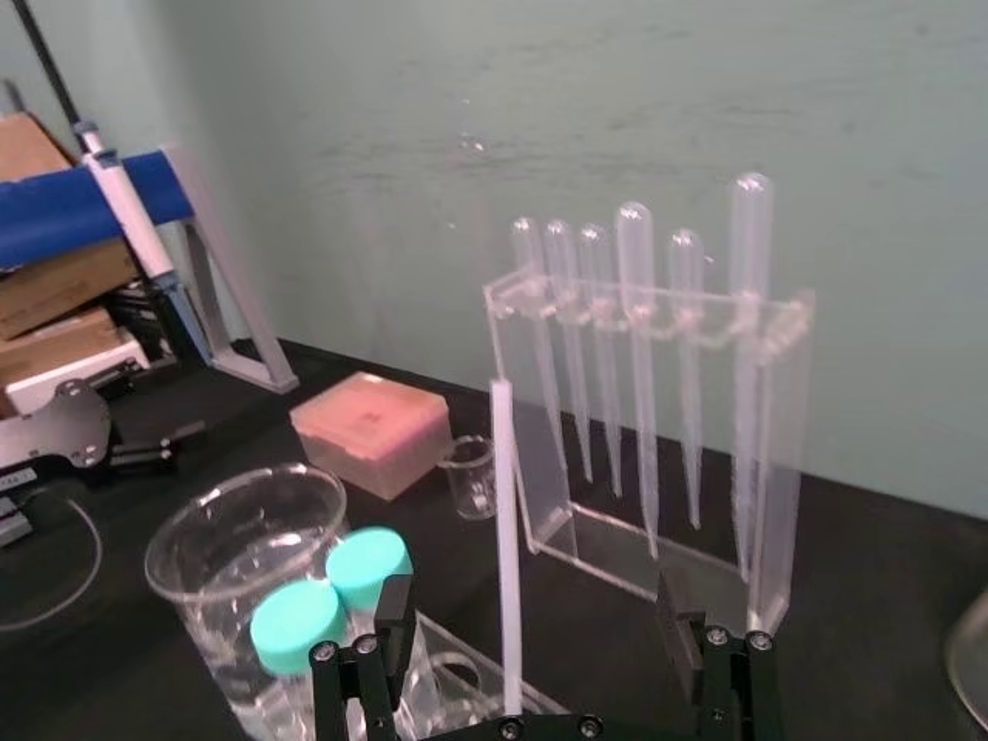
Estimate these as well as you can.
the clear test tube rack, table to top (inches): 7.4
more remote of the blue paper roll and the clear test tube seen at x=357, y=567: blue paper roll
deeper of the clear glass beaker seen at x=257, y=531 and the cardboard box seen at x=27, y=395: cardboard box
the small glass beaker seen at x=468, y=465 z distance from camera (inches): 16.9
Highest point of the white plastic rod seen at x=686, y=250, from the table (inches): 8.5
